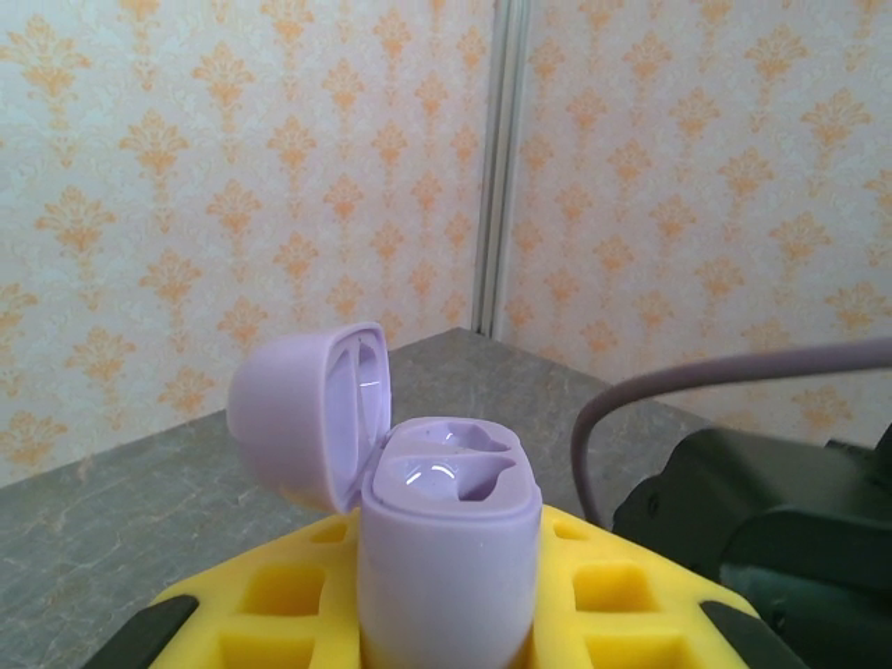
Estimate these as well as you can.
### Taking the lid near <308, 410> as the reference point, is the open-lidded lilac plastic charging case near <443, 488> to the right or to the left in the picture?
right

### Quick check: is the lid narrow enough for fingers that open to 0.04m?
Yes

